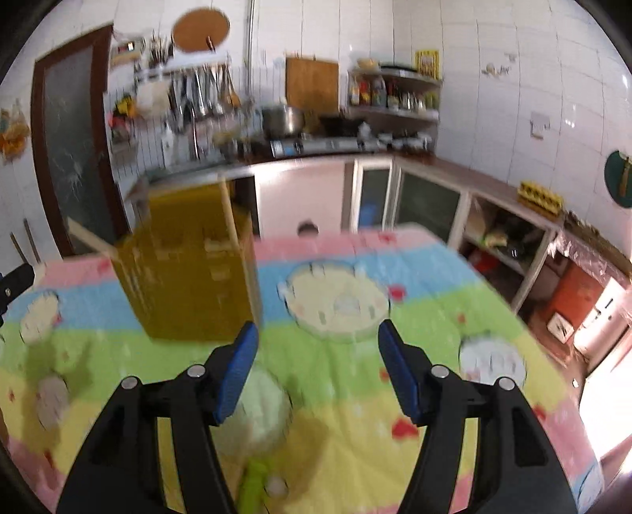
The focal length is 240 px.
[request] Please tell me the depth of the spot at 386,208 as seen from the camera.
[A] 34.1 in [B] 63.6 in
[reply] B
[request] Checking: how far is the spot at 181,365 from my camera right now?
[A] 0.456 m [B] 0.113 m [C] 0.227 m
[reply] C
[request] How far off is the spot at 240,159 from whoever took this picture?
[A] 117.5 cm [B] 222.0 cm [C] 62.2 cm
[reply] A
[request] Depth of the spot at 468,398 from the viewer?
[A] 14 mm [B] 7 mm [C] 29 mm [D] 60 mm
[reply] D
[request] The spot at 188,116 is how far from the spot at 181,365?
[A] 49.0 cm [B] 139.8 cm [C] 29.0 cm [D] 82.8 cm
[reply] B
